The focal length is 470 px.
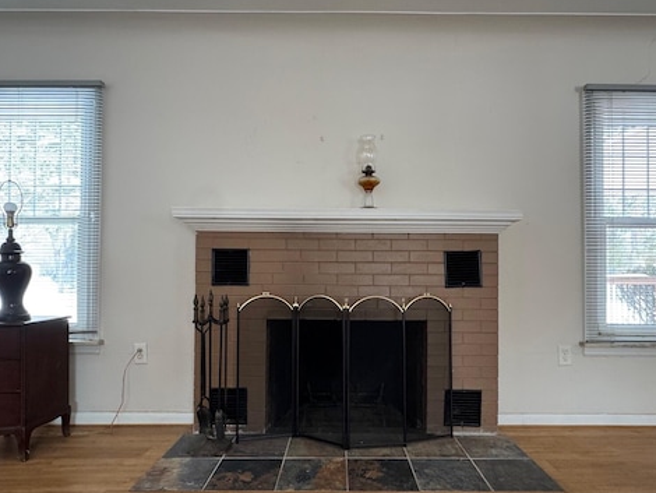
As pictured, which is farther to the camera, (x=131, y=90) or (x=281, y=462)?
(x=131, y=90)

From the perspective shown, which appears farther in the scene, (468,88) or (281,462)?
(468,88)

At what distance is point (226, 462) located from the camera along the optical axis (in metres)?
2.13

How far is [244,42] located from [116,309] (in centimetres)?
175

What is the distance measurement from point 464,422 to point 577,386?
74 cm

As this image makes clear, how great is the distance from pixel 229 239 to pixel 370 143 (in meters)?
0.99

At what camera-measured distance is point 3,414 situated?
219 centimetres

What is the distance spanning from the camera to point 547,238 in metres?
2.75

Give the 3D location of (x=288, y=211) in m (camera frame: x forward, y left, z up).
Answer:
(2.59, 0.22, 0.19)

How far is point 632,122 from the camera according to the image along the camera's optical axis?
278cm

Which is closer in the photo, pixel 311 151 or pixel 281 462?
pixel 281 462

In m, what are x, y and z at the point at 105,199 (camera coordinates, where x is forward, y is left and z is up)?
(2.80, 1.31, 0.27)

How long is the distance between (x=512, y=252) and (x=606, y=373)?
2.95ft

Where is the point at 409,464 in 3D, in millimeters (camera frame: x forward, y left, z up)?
(2093, -378, -1005)

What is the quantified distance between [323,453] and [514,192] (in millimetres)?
1839

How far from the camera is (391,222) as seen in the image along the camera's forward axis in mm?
2587

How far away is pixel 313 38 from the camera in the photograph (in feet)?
9.38

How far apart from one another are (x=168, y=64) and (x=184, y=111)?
0.29 metres

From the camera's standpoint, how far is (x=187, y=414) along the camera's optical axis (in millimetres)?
2712

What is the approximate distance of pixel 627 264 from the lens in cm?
272

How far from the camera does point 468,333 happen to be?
103 inches
